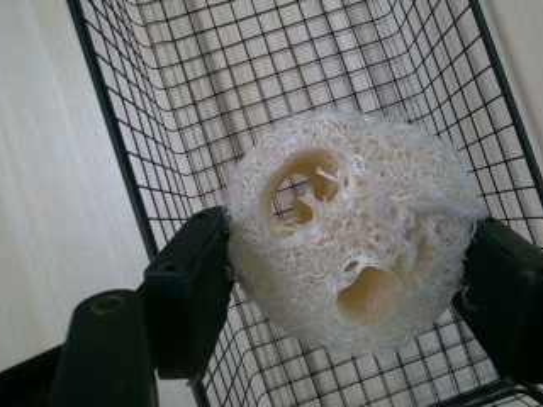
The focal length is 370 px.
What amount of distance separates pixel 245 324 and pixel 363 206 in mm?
156

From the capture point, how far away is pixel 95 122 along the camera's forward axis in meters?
0.221

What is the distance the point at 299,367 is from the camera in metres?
0.208

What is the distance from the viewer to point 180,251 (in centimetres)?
7.6

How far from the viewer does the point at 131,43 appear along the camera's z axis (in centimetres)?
22.0

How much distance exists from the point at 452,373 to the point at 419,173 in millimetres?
183

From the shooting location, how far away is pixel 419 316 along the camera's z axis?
0.077 m

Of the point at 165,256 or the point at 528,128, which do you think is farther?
the point at 528,128

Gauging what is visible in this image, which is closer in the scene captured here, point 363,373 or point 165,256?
point 165,256

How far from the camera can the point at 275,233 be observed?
7.9 centimetres

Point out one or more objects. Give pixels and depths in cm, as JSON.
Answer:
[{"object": "loofah slice", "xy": [350, 233], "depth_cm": 7.5}]

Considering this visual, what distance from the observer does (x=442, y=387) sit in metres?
0.203

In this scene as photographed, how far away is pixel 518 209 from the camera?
20.4 cm

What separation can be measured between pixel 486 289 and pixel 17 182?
24.2cm

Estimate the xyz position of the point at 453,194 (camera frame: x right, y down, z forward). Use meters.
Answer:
(0.037, -0.002, 0.072)

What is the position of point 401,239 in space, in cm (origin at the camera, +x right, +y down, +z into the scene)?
(2.7, 0.7, 7.4)

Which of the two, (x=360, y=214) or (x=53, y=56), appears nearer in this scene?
(x=360, y=214)
